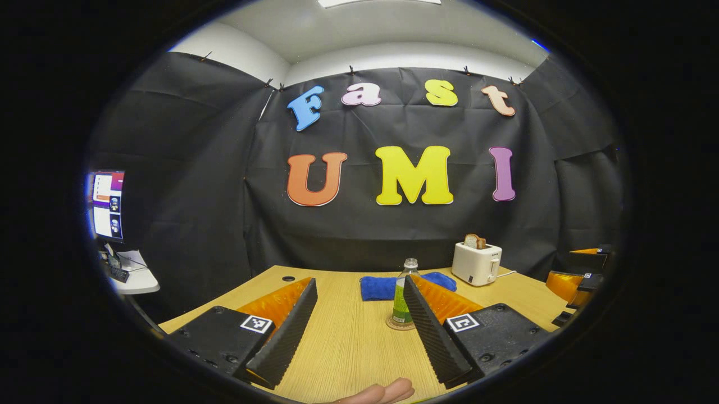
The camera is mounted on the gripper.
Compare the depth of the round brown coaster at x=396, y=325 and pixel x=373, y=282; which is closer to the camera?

round brown coaster at x=396, y=325

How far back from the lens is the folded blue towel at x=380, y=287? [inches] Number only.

19.6

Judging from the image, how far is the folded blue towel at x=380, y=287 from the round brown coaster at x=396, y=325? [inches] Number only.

7.9

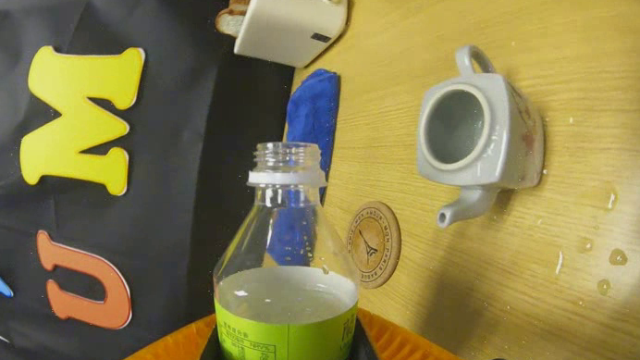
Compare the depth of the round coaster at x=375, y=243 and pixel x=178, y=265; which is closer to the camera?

round coaster at x=375, y=243

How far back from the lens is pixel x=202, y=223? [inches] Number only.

22.0

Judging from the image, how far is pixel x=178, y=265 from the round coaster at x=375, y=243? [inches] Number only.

19.4

